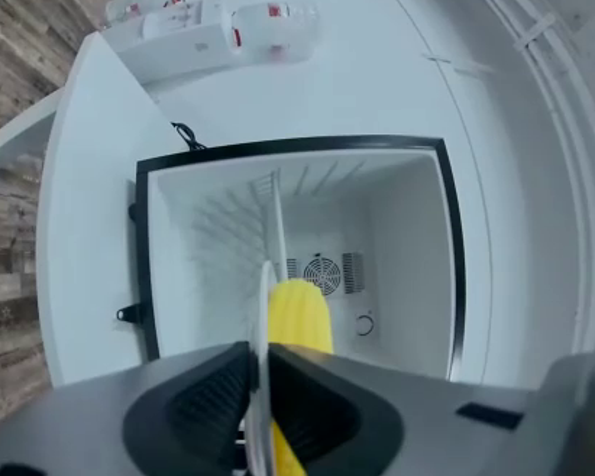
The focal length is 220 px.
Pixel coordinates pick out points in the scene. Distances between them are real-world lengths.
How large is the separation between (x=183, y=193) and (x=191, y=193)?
1.9cm

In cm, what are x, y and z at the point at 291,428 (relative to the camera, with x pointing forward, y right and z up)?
(8.5, 0.1, -9.0)

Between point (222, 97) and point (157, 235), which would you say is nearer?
point (157, 235)

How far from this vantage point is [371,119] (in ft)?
3.381

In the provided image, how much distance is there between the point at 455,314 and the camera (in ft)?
0.922

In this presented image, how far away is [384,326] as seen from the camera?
461 millimetres

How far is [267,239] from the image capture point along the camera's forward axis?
0.467 meters

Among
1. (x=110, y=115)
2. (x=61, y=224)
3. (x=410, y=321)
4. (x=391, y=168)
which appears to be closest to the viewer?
(x=61, y=224)

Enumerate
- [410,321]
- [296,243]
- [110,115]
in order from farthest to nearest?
[296,243] → [410,321] → [110,115]

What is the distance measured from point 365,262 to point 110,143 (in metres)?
0.518

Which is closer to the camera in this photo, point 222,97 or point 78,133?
point 78,133

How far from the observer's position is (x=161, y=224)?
272 mm

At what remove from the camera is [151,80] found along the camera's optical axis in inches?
35.08

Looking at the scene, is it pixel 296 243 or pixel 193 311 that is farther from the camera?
pixel 296 243

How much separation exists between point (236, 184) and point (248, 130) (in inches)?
30.52

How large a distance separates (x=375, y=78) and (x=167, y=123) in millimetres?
1176

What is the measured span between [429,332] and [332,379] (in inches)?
13.26

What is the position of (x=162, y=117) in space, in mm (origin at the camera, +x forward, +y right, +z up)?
(373, -277, 259)

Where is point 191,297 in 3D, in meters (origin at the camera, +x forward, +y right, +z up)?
(0.352, -0.185, -0.108)

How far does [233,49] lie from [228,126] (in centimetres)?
43.9

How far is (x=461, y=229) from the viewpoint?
11.38 inches

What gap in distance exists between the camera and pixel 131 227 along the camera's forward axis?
0.266m

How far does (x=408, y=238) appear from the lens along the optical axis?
37.1 centimetres
